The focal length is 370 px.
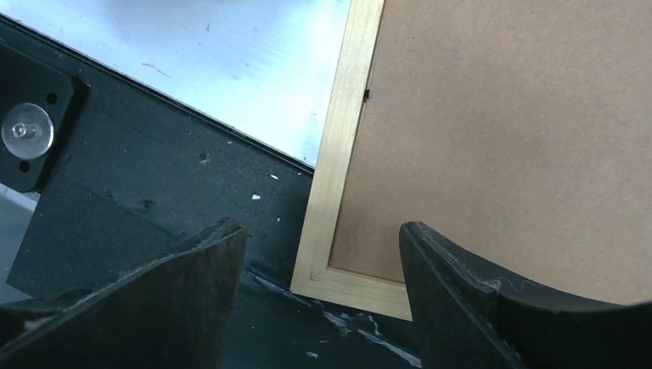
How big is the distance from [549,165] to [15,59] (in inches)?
11.13

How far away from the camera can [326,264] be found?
186 millimetres

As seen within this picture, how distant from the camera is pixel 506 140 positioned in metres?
0.18

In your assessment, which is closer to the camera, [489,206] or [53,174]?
[489,206]

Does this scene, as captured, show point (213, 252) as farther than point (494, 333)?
Yes

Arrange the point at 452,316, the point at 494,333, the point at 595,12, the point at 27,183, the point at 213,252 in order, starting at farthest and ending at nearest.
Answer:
1. the point at 27,183
2. the point at 595,12
3. the point at 213,252
4. the point at 452,316
5. the point at 494,333

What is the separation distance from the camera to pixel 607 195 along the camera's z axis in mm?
176

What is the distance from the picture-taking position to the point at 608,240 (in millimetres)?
178

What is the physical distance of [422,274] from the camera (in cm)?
11.7

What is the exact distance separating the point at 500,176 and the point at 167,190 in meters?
0.17

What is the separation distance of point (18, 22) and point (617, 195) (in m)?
0.33

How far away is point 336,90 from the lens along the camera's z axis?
0.595ft

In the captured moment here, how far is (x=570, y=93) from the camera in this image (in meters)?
0.17

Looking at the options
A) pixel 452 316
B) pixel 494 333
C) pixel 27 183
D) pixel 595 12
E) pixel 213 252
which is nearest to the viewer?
pixel 494 333

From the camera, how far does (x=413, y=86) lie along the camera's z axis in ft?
0.59

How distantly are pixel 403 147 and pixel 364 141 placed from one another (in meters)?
0.02

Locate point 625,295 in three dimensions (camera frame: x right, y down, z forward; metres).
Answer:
(0.149, 0.056, 0.180)

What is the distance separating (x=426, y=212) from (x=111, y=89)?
18.2cm

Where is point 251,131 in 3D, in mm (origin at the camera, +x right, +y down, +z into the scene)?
(-39, -28, 194)

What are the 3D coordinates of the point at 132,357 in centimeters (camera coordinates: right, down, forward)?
(-3.5, 3.1, 6.6)

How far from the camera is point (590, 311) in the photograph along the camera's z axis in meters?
0.04

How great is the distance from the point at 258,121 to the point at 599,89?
6.60 inches

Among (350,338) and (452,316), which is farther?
(350,338)
